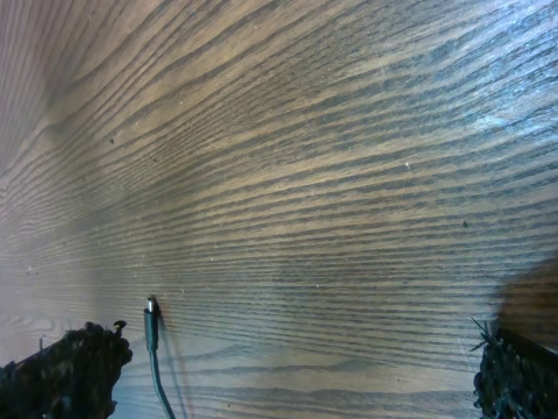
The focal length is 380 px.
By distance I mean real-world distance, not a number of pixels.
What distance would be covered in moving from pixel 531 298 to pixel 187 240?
15.0 centimetres

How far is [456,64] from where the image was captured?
0.283ft

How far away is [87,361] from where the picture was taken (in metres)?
0.083

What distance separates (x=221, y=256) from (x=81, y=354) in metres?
0.098

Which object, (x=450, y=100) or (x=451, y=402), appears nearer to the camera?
(x=450, y=100)

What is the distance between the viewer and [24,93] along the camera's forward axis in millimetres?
278

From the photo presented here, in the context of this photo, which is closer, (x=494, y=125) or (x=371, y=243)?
(x=494, y=125)

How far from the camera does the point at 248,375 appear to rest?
196 millimetres

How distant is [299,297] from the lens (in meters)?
0.150

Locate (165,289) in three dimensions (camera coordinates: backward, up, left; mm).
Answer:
(-228, -47, 66)

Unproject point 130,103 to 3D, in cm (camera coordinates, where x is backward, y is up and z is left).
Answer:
(-18.8, 5.2, 7.2)

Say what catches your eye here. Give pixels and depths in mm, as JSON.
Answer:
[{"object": "charger", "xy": [151, 342], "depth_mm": 253}]

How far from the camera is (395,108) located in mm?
100

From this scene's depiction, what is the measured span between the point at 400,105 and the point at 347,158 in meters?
0.023

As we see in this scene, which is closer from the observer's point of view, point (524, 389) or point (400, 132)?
point (524, 389)

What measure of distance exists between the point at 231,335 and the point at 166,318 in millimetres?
64

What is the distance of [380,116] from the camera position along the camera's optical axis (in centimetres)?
10.3

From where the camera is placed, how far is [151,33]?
160 millimetres
